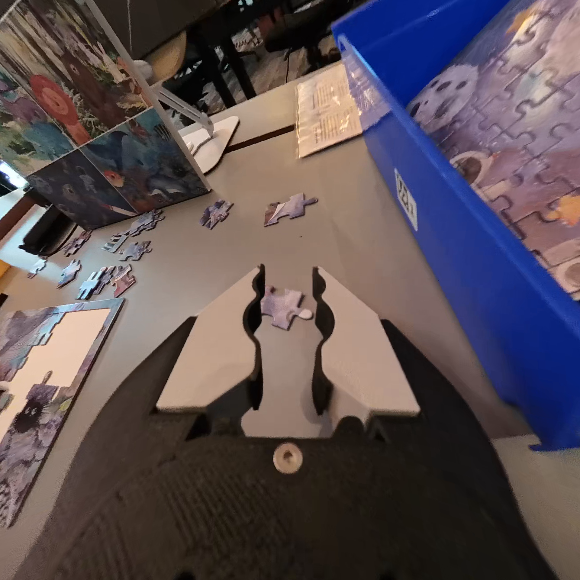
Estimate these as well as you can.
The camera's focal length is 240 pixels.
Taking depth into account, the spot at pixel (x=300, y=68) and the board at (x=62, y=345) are 3.060 metres apart.
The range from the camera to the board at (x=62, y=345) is 0.305 metres.
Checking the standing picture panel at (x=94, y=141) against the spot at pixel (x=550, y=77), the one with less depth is the spot at pixel (x=550, y=77).
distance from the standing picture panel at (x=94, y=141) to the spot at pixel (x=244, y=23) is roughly 1.539 metres
